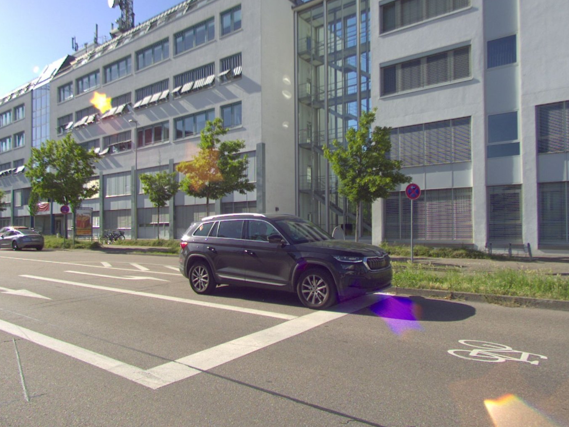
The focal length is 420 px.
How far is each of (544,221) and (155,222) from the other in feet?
91.9

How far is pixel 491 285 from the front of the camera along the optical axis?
8.14m

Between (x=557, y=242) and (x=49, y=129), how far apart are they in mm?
49346

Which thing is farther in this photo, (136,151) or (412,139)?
(136,151)

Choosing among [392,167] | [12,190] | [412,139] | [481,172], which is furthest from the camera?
[12,190]

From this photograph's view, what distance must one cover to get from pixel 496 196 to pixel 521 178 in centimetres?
131

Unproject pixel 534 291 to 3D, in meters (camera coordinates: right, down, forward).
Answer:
(4.24, 1.30, 7.60)

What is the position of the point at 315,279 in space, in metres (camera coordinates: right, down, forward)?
(0.50, 1.07, 7.11)

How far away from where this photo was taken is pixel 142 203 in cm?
3699

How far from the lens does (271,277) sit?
7659mm

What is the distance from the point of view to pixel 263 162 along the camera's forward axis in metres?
29.4

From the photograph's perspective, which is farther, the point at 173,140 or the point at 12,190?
the point at 12,190

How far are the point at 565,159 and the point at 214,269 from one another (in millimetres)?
18348

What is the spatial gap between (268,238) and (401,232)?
17.0 metres

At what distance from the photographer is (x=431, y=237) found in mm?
23212

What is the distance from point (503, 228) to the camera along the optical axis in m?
21.4

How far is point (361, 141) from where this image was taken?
20.3m

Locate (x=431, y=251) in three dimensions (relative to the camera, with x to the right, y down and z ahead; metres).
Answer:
(6.43, 1.65, 19.20)

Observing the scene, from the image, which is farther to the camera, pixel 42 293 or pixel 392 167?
pixel 392 167

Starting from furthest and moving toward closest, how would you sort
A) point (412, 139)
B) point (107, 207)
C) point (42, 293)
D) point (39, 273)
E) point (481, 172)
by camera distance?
point (107, 207)
point (412, 139)
point (481, 172)
point (39, 273)
point (42, 293)

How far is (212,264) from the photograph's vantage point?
865cm

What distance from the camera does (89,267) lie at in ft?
49.0

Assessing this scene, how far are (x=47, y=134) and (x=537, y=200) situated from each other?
4998cm
